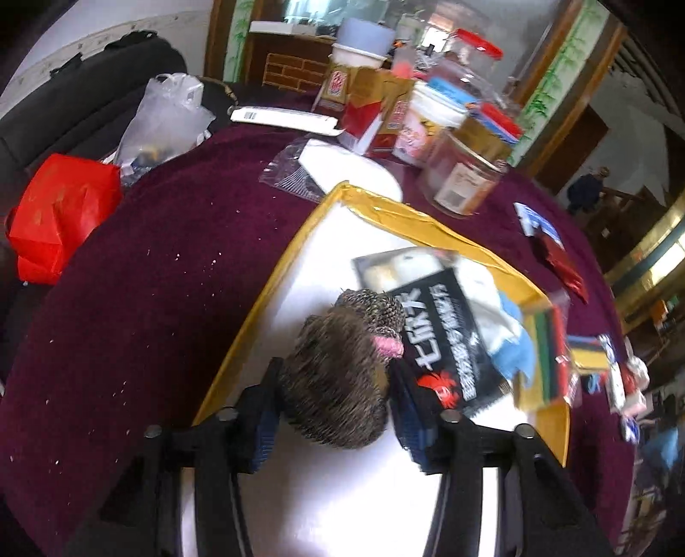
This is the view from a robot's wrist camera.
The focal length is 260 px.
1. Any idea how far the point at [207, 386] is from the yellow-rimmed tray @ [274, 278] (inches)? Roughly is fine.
3 in
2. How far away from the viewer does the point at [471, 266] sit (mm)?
151 mm
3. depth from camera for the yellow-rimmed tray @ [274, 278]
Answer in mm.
121 mm
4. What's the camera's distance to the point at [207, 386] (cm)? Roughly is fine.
12 cm
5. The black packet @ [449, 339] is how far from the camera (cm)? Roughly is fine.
13 cm
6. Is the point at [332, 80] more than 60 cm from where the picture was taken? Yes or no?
no
